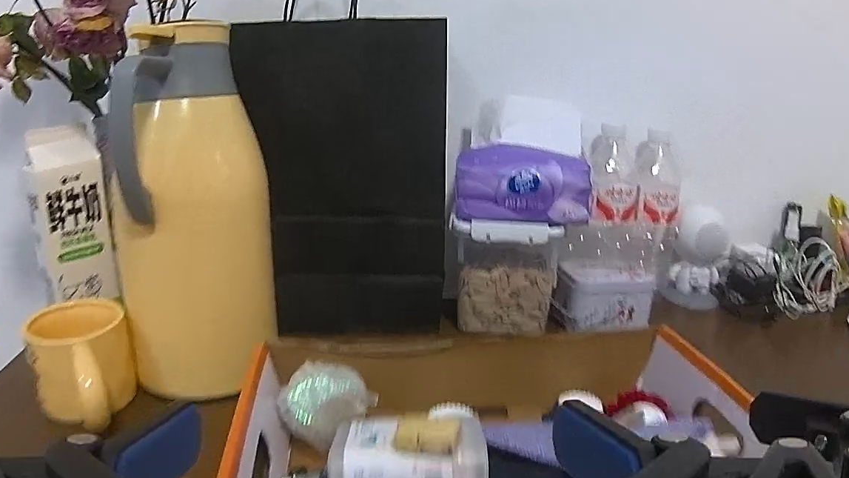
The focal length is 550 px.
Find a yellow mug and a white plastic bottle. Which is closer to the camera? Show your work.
Yellow mug: pixel (78, 359), depth: about 36.6 cm
White plastic bottle: pixel (408, 474), depth: about 26.0 cm
Depths: 26.0 < 36.6
Closer: white plastic bottle
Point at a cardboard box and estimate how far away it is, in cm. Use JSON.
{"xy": [456, 367], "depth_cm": 41.3}
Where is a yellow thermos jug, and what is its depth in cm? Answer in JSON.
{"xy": [193, 233], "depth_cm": 40.9}
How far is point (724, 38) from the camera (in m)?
0.603
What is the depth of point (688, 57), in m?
0.612
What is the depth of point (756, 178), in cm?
66.3
